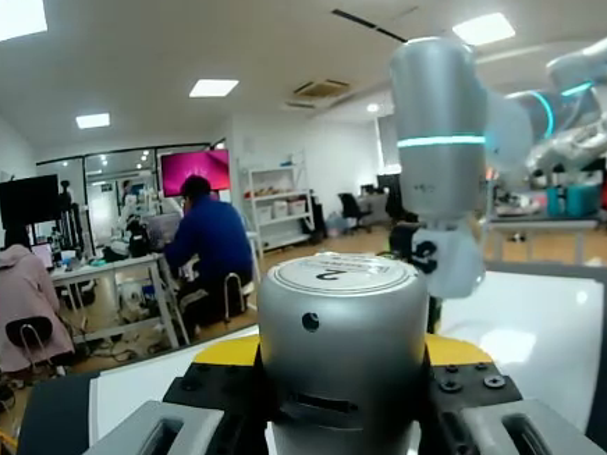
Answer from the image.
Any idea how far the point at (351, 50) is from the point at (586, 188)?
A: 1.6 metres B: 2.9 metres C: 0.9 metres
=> B
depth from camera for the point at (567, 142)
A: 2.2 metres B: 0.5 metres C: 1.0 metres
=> C
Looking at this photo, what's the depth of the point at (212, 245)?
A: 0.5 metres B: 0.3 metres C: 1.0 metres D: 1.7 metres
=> D
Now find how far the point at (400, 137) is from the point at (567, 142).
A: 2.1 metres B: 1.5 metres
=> B
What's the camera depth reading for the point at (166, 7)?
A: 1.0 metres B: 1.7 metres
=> B
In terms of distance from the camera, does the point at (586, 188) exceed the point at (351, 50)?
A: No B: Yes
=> A
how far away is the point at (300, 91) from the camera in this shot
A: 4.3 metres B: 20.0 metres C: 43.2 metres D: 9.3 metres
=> A
